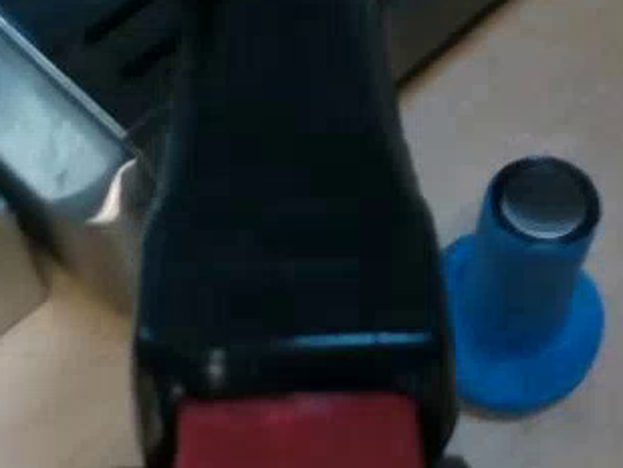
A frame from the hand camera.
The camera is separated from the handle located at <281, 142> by 11.4 centimeters.
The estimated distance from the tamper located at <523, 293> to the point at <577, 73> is 11.5 centimeters.
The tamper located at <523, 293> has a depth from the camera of 28.2 centimeters.
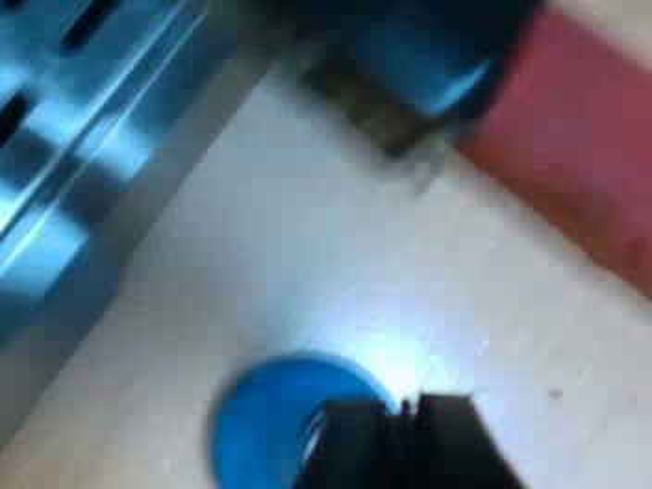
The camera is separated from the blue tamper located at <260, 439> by 28.0 centimeters.
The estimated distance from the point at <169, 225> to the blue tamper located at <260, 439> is 6.5 centimeters.
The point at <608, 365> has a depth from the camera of 31.8 centimeters.
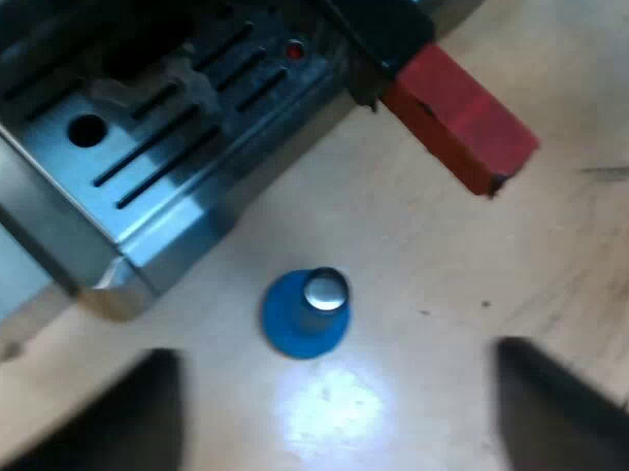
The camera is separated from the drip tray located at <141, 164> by 31.1 centimeters.
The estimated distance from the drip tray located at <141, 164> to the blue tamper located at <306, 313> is 11.0 centimeters.
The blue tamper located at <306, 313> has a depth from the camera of 29.6 centimeters.
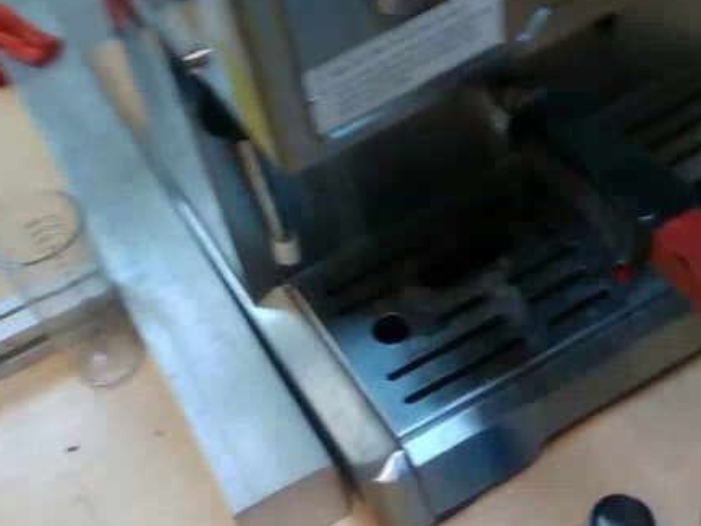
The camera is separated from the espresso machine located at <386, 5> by 29.0 centimeters.
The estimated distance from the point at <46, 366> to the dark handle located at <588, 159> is 36.1 centimeters.
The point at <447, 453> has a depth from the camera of 44.0 centimeters.
